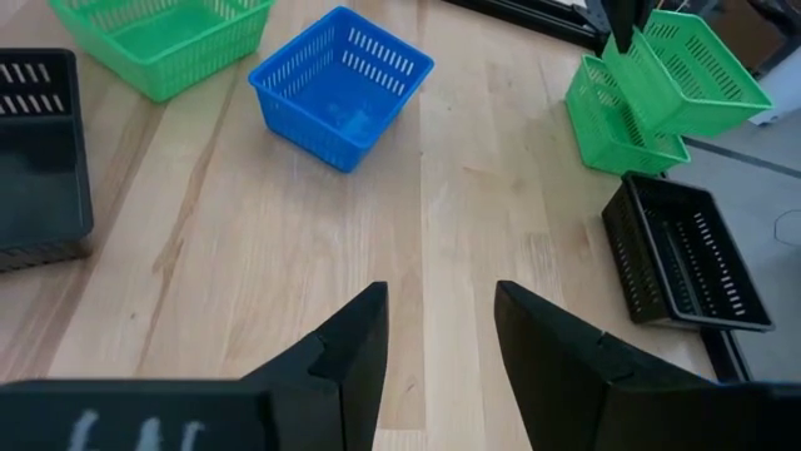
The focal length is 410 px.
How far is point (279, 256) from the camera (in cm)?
30.9
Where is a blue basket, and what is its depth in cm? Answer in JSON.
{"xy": [338, 82], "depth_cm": 42.3}
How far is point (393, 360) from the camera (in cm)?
29.7
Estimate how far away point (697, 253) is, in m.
0.424
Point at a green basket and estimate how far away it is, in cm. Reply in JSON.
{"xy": [129, 35], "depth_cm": 37.2}
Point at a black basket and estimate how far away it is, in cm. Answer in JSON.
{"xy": [685, 279], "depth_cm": 42.3}
